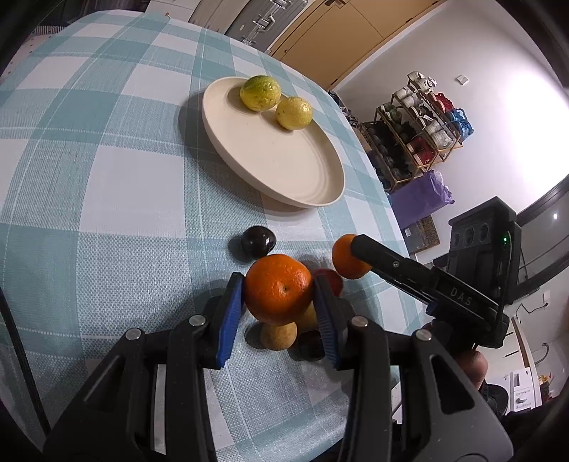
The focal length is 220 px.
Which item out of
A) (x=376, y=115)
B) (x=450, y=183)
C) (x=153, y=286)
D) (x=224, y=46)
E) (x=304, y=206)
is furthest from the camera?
(x=376, y=115)

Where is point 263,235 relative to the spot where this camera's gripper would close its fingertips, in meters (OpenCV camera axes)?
(-0.012, -0.025, 0.041)

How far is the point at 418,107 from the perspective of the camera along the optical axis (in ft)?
4.598

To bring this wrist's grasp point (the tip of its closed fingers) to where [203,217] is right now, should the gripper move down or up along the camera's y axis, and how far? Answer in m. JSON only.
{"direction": "up", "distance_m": 0.040}

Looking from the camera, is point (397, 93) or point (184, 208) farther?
point (397, 93)

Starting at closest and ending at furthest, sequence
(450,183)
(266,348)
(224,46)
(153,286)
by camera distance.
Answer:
(153,286) → (266,348) → (224,46) → (450,183)

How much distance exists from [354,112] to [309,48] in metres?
0.925

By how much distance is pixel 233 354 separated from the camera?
0.136 meters

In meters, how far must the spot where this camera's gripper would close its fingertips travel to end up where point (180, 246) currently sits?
0.077

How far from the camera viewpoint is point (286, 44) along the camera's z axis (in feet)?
5.791

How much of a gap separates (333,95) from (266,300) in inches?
107.29

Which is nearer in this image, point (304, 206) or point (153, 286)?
point (153, 286)

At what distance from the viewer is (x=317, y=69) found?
2125mm

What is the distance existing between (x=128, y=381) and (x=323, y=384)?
7.42 inches

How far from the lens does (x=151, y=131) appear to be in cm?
17.0

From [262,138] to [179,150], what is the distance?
116mm

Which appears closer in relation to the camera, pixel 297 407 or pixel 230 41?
pixel 297 407

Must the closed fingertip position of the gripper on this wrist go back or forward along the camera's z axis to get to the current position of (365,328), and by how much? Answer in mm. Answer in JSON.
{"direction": "back", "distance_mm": 62}

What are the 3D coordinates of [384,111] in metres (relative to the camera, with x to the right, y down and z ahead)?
(0.963, -1.020, 1.642)

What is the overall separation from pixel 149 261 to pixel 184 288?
0.031 m

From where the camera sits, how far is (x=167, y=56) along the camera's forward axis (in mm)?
227

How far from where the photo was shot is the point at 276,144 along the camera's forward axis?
0.274m

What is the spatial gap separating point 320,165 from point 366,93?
8.256 ft

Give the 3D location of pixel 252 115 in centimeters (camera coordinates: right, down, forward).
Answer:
(-3.6, -14.8, 27.3)

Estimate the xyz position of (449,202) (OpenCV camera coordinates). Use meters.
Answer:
(1.289, -0.159, 1.279)

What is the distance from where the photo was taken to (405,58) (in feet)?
5.461

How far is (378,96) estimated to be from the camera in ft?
6.562
